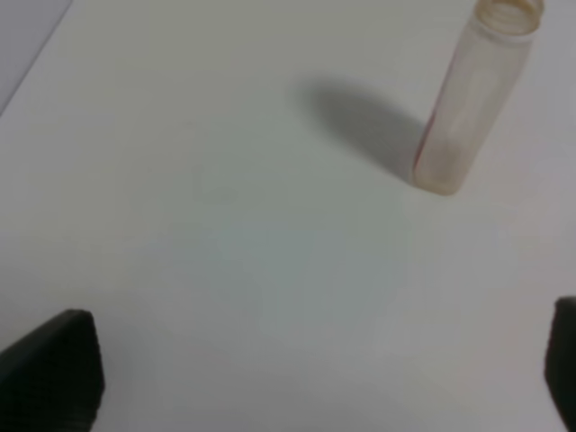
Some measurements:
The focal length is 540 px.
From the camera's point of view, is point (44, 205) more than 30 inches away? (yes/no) no
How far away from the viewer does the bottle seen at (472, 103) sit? roughly 14.3 inches
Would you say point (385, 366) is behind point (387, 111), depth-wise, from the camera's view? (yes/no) no
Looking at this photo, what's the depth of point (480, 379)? roughly 14.2 inches
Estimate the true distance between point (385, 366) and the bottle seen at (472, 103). roughly 7.2 inches
